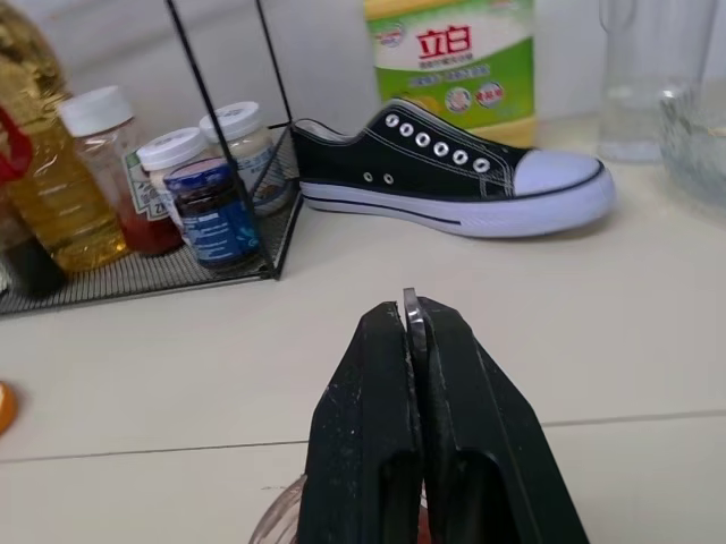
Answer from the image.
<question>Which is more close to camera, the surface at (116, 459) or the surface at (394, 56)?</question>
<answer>The surface at (116, 459)</answer>
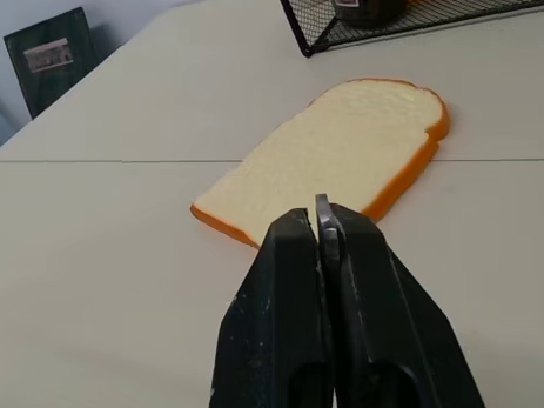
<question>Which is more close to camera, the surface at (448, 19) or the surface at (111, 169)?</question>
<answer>The surface at (448, 19)</answer>
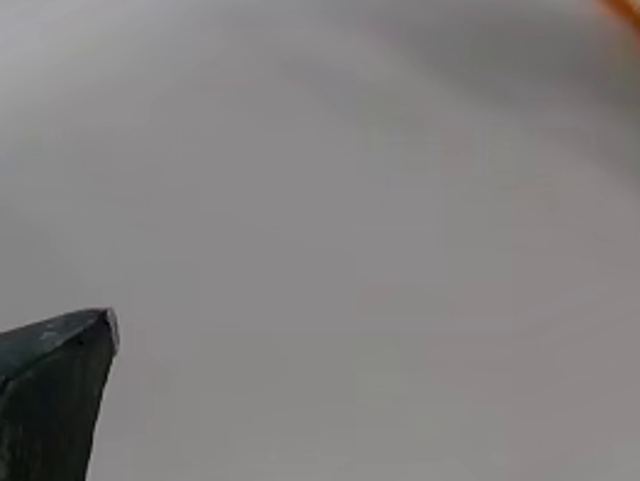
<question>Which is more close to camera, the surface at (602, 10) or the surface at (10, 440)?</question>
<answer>The surface at (10, 440)</answer>
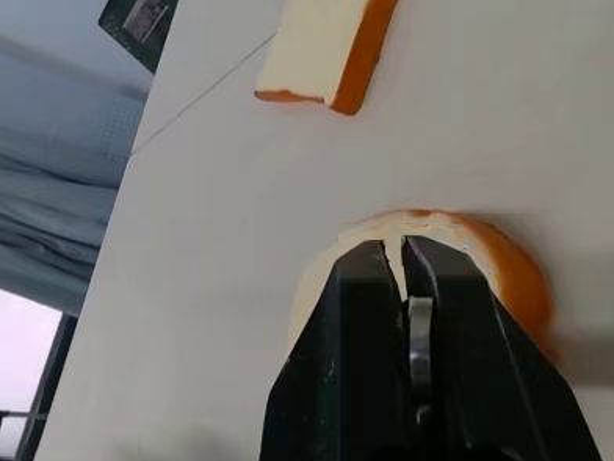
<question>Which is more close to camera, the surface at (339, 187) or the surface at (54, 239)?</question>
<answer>The surface at (339, 187)</answer>
